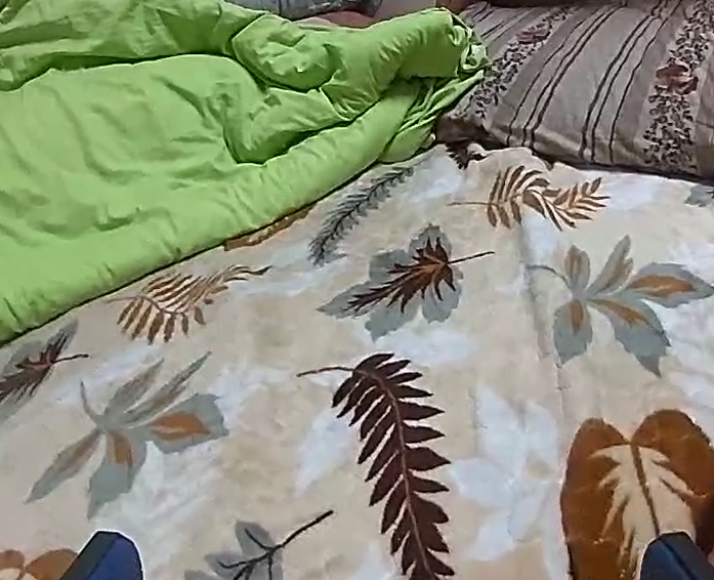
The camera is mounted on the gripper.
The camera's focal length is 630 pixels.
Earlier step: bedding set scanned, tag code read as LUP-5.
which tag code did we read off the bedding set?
LUP-5
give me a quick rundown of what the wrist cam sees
A bed covered with a cream blanket printed with brown, grey and orange leaves. A bunched-up lime-green quilt lies at the upper left and a striped pillow with a floral pattern is at the upper right. Two dark blue gripper tips poke in at the bottom edge.
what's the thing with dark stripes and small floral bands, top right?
a pillow
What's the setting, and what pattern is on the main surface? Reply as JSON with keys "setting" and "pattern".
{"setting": "bed", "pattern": "leaves"}
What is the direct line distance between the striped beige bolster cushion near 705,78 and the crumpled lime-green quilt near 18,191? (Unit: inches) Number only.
30.9
